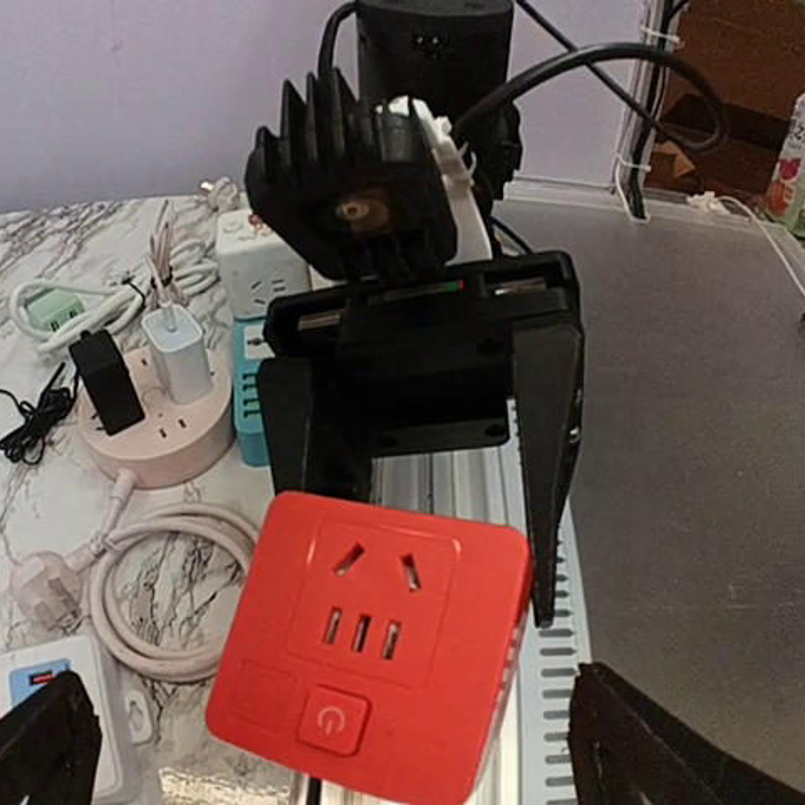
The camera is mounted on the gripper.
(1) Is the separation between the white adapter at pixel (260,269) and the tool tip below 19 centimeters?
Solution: no
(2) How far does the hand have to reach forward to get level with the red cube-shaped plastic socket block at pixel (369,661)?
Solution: 1.1 centimeters
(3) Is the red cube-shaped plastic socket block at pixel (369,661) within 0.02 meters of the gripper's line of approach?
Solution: yes
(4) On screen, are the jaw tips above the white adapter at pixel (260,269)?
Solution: no
